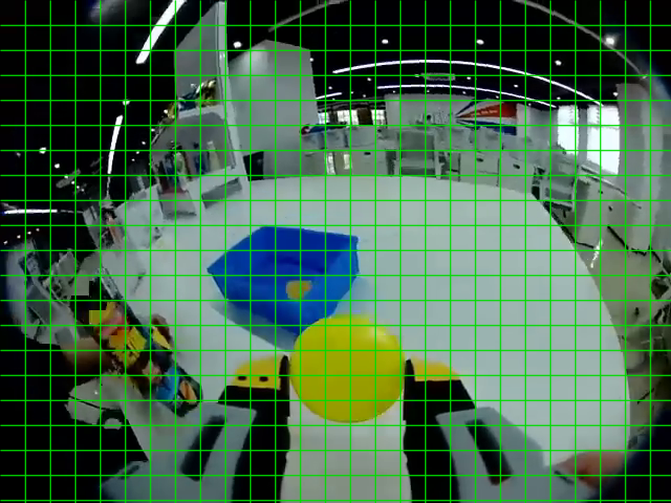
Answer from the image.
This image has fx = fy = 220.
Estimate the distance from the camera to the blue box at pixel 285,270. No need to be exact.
0.43 m
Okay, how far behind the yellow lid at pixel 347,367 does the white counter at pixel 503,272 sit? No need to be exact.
0.25 m
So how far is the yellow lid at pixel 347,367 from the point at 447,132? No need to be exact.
2.34 m
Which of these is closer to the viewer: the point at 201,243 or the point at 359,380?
the point at 359,380
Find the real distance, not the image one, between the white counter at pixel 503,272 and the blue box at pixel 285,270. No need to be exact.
0.43 m
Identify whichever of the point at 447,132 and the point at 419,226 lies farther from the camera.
the point at 447,132
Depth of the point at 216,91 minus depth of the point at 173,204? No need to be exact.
-0.19 m
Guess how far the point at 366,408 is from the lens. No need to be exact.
0.09 m
